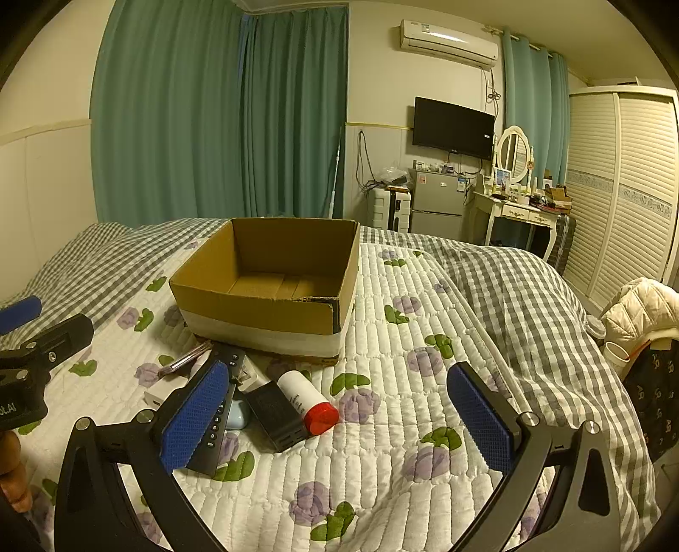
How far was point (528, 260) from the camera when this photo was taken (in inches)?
14.13

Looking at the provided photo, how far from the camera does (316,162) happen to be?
2.118m

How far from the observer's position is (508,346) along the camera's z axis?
25.3 centimetres

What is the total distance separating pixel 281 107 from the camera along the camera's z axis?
6.197ft

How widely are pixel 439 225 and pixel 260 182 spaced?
158.6 cm

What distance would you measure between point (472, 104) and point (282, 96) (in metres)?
1.669

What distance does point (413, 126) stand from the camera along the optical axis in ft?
6.011

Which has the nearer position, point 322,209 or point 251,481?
point 251,481

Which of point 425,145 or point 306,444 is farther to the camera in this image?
point 425,145

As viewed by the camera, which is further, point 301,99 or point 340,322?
point 301,99

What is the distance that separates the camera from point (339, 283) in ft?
1.462

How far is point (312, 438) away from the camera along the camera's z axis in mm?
232

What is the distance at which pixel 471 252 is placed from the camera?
47.1 cm

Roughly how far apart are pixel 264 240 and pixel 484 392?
1.359 ft

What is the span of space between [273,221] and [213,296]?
0.186 meters

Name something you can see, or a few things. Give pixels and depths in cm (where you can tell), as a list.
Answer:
- white jacket (637, 310)
- red cap (322, 419): 23.6 cm
- black box (276, 416): 22.4 cm
- wardrobe (624, 191)
- black remote (219, 418)

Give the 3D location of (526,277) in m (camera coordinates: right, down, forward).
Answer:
(0.285, -0.012, 0.323)

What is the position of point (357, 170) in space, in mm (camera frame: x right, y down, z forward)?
(162, -967, 2071)
